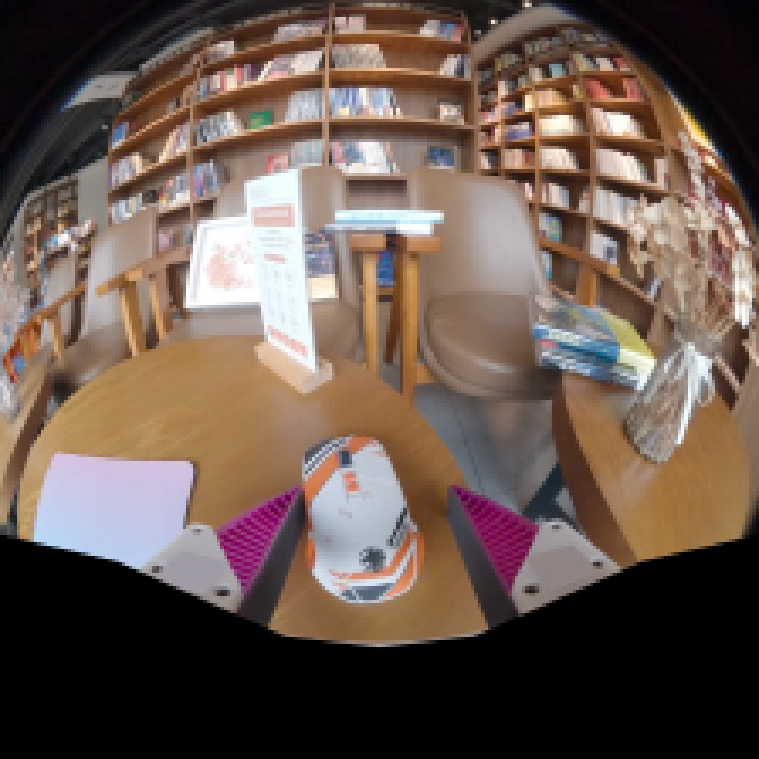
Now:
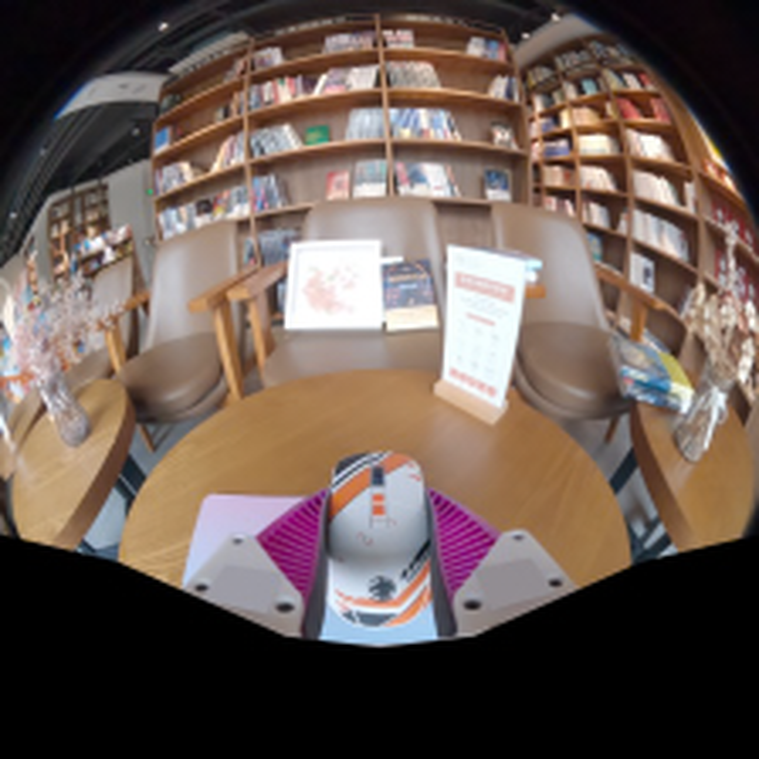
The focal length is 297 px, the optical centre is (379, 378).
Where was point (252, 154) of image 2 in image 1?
[195, 142]
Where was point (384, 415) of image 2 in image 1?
[195, 381]
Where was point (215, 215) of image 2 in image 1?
[159, 204]
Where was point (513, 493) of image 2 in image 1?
[289, 485]
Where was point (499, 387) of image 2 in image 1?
[308, 343]
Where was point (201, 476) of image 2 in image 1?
[59, 438]
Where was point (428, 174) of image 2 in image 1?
[364, 151]
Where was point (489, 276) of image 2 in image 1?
[275, 201]
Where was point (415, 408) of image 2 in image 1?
[228, 374]
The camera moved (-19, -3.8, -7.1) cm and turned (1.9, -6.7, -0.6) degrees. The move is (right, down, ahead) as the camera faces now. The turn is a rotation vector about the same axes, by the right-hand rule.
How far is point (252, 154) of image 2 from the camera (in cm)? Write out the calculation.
In image 1: (195, 142)
Lens distortion: too large to triangulate
Depth ~ 128.3 cm
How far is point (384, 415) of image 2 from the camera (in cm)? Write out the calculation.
In image 1: (195, 381)
Lens distortion: too large to triangulate
Depth ~ 40.0 cm
